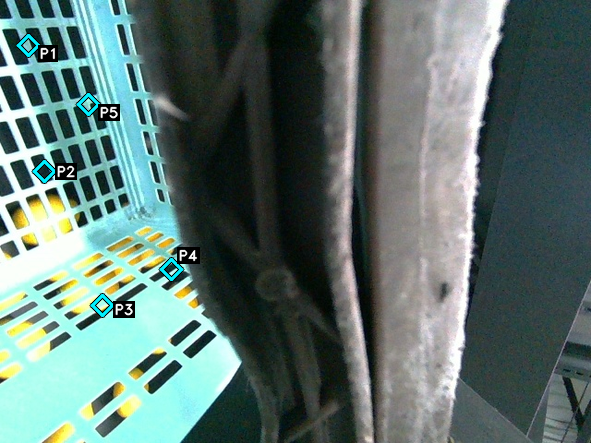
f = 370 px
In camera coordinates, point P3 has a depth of 264 millimetres.
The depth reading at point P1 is 256 millimetres.
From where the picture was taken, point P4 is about 297 millimetres away.
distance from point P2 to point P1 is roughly 88 millimetres
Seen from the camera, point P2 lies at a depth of 281 millimetres.
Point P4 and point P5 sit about 148 millimetres from each other.
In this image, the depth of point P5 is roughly 293 millimetres.
